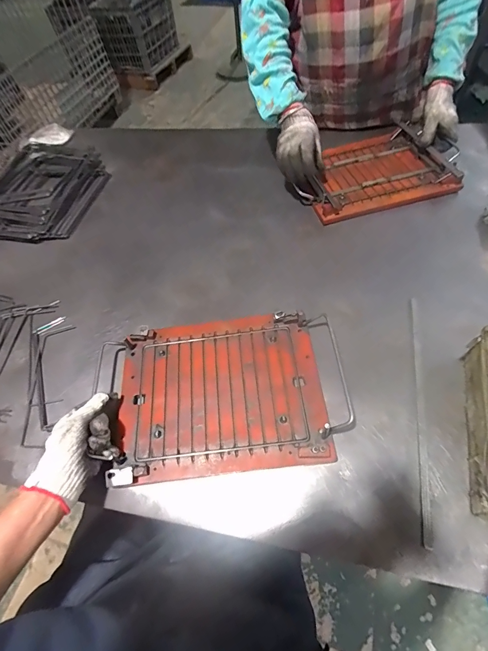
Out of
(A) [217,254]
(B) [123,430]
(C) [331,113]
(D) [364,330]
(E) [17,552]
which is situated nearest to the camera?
(E) [17,552]

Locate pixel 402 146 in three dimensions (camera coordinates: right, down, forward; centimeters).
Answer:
(36.7, -41.3, 79.4)

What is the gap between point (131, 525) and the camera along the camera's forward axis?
1.849 feet

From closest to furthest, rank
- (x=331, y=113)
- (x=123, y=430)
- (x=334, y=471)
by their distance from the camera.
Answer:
1. (x=334, y=471)
2. (x=123, y=430)
3. (x=331, y=113)

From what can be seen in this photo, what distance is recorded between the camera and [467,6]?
2.260 feet

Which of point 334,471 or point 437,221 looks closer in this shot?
point 334,471

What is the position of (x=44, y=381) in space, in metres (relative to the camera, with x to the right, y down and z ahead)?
(-0.333, 0.093, 0.571)

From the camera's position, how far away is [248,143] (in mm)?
905

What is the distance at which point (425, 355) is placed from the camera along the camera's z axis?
0.524 m

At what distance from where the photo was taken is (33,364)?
59.0 centimetres

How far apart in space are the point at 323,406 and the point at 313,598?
0.764 meters

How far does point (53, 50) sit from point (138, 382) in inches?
84.14

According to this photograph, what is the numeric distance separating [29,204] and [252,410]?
742mm

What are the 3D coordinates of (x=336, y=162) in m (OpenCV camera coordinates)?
(0.214, -0.374, 0.789)

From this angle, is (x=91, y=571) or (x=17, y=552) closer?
(x=17, y=552)

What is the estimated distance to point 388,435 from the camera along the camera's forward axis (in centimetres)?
46.8

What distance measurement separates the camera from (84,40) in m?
1.999

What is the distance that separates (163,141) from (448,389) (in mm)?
996

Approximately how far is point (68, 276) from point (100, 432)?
376mm

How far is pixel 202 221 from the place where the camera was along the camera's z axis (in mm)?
713

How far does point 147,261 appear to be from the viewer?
0.698 meters

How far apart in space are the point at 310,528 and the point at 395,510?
0.108 meters
